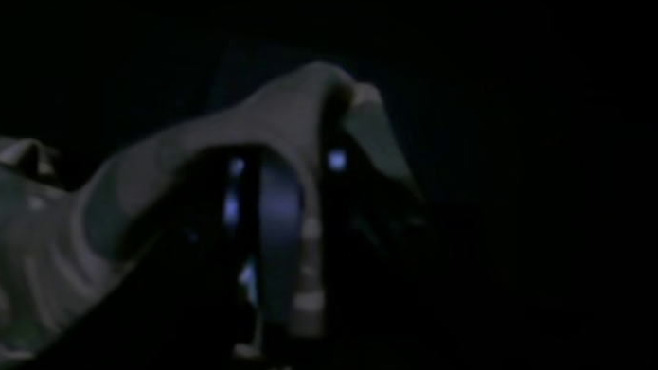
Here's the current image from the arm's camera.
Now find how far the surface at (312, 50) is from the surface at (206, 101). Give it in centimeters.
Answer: About 8.3cm.
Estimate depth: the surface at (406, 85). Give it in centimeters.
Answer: About 36.3cm.
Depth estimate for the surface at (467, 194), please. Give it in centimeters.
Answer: About 33.8cm.
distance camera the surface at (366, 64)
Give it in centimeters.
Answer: About 36.5cm.
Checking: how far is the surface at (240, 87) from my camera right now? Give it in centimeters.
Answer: About 35.2cm.
